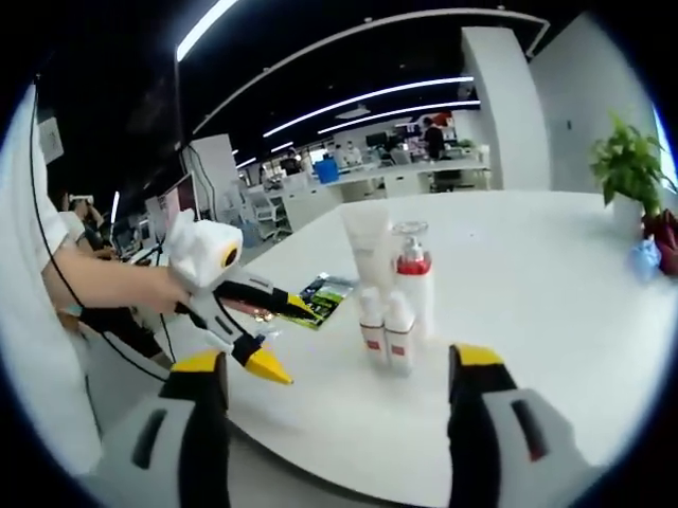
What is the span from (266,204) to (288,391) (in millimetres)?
3490

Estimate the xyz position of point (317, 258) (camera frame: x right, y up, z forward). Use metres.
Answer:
(-0.058, -0.018, 0.643)

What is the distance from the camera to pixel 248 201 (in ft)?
11.725

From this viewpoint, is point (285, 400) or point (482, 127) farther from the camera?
point (482, 127)

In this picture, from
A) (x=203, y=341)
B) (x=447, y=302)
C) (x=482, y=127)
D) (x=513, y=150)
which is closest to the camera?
(x=447, y=302)

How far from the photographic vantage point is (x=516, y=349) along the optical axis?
198 mm

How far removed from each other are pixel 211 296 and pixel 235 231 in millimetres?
76

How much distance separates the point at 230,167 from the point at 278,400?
4.784 metres

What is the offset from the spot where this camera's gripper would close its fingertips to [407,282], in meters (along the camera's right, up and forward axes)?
(0.065, 0.023, 0.105)

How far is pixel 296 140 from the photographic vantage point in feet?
16.965

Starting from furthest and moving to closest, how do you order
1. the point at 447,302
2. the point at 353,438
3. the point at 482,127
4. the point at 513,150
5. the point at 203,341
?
the point at 482,127
the point at 513,150
the point at 203,341
the point at 447,302
the point at 353,438

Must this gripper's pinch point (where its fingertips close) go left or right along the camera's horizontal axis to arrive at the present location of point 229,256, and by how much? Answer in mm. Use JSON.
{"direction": "left", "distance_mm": 119}

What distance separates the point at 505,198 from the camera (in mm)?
736

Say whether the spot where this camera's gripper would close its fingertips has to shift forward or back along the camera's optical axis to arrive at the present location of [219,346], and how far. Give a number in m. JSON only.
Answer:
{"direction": "forward", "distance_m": 0.049}

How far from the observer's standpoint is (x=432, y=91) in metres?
3.884

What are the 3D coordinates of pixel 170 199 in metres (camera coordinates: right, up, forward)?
(-0.684, 0.217, 0.699)

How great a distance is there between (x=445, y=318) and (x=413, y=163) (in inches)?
136.33

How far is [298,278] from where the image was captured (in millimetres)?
554

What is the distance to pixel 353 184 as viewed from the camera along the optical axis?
342.8cm

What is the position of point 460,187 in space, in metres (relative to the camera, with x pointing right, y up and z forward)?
(1.804, 0.952, 2.804)

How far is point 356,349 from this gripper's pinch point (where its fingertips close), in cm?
19.2

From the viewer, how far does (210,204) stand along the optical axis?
3.777 meters

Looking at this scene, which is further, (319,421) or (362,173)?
(362,173)

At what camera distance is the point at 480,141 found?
3.888 metres

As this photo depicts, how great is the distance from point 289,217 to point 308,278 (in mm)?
2761

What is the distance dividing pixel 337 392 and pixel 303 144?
234.83 inches

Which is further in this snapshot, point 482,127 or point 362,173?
point 482,127
